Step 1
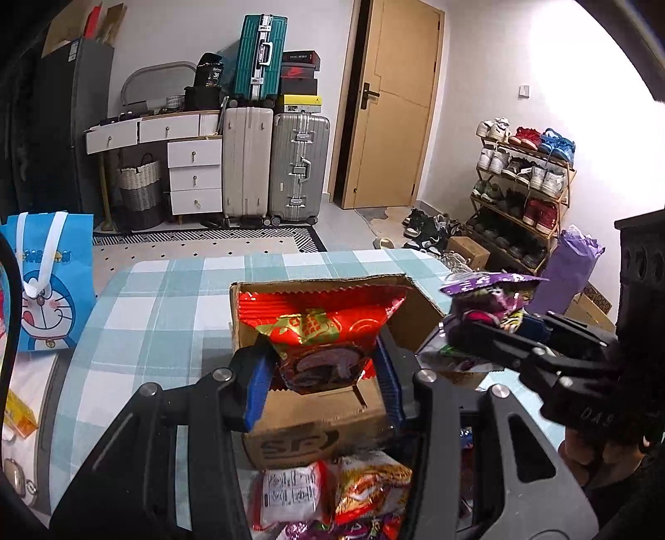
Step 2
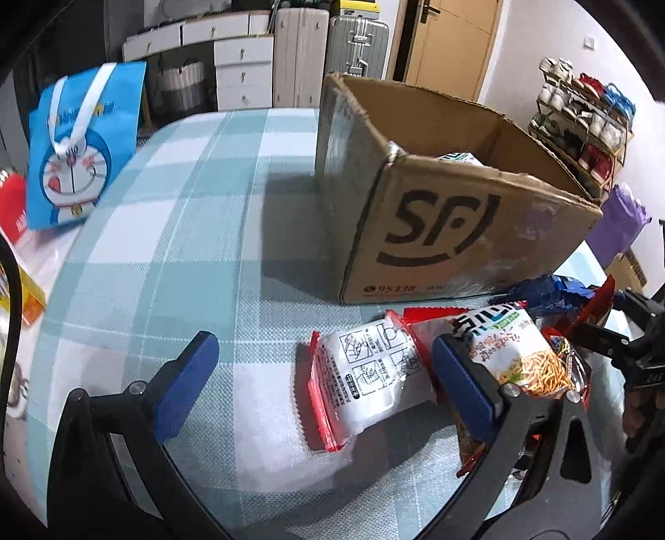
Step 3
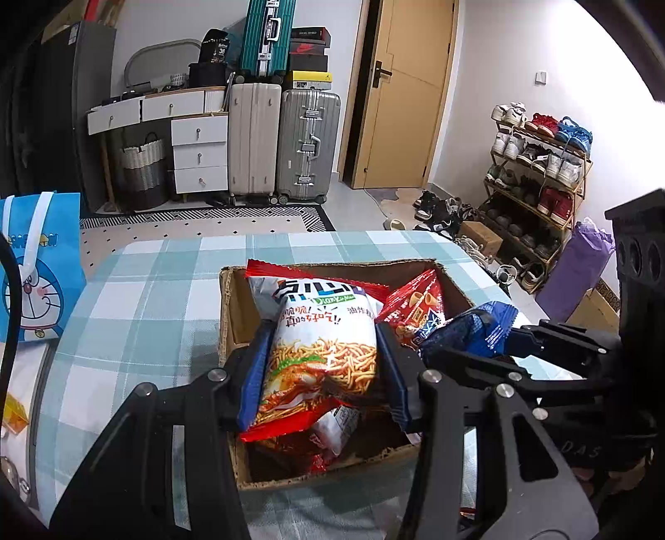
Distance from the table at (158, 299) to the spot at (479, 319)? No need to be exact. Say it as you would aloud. Thirty-nine centimetres.
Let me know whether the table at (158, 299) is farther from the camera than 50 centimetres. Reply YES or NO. NO.
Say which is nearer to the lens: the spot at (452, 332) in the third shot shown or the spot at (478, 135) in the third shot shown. The spot at (452, 332) in the third shot shown.
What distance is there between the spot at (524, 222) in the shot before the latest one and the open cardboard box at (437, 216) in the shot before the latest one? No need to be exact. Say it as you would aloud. Seven centimetres.
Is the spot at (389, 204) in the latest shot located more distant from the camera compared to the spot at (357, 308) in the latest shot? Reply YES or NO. YES.
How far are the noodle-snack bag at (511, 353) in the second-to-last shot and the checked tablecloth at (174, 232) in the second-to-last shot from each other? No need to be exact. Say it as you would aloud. Twenty-eight centimetres.
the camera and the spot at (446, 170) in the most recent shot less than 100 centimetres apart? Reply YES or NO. NO.
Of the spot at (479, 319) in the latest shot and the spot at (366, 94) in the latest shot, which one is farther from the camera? The spot at (366, 94) in the latest shot.
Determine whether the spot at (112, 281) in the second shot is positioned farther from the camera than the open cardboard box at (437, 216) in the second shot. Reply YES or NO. YES.
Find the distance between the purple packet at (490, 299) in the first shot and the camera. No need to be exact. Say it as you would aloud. Fifteen centimetres.
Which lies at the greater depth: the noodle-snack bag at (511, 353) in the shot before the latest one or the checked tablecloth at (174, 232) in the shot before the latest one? The checked tablecloth.
